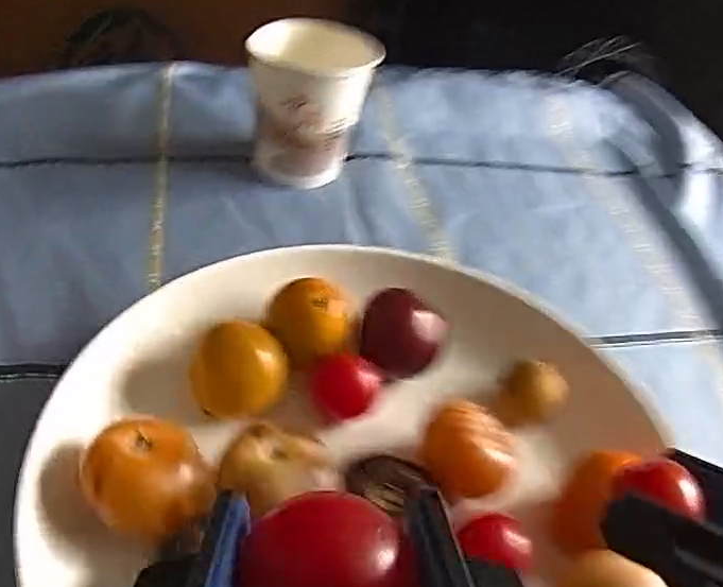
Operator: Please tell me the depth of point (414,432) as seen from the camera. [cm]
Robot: Depth: 27.0 cm.
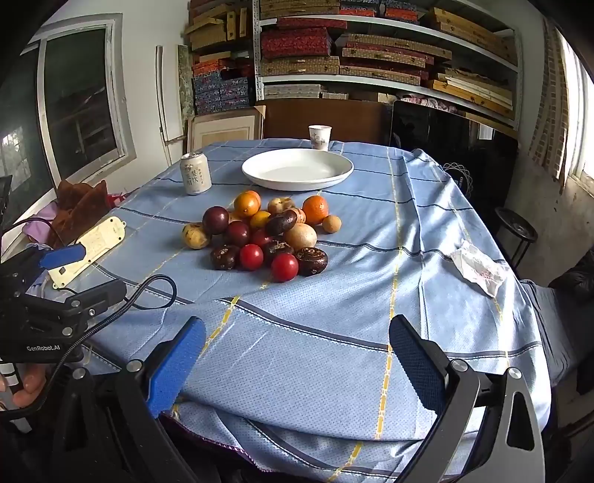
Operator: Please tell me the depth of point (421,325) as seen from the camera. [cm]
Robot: Depth: 21.2 cm.
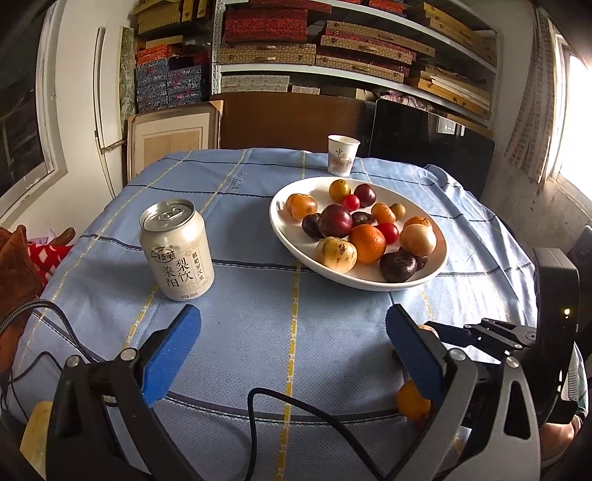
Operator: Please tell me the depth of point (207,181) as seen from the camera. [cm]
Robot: Depth: 42.9 cm.
